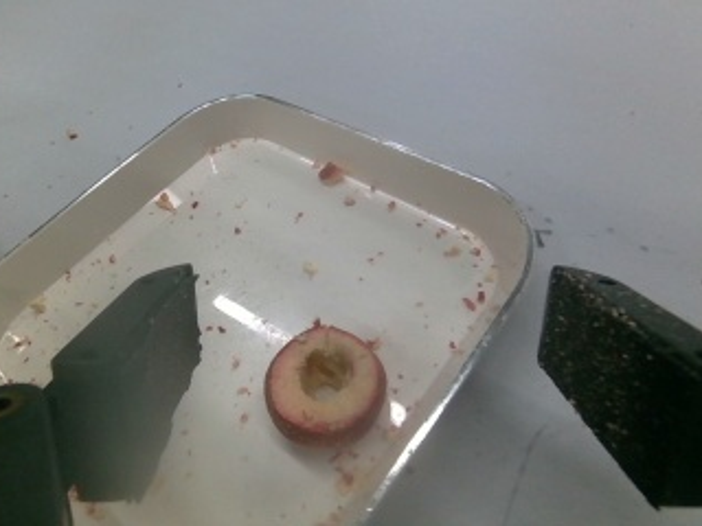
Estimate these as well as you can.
Q: For a 4 cm opening, is the fruit located at (x=325, y=375) narrow enough?
A: yes
Q: distance camera the fruit located at (x=325, y=375)
Round it.
A: 12 cm from the camera.
